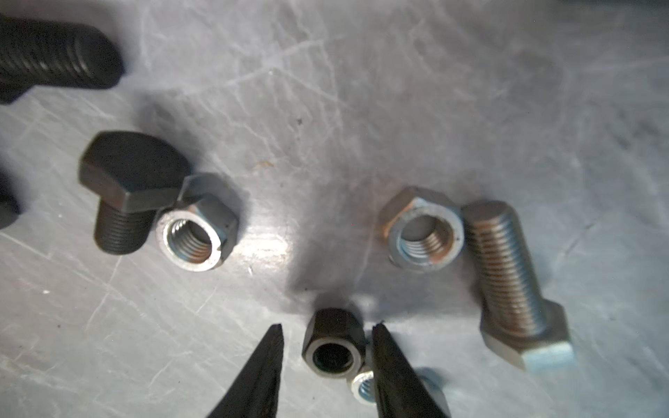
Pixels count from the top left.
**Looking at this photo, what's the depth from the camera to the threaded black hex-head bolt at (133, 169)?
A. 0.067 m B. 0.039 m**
A. 0.067 m

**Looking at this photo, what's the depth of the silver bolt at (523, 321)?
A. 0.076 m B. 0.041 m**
A. 0.076 m

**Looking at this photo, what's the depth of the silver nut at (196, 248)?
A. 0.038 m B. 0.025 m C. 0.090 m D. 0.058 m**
C. 0.090 m

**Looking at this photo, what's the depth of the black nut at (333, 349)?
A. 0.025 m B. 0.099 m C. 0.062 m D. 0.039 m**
B. 0.099 m

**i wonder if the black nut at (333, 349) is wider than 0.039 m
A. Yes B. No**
B. No

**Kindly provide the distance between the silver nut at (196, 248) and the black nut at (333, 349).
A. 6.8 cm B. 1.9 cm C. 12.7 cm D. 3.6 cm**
A. 6.8 cm

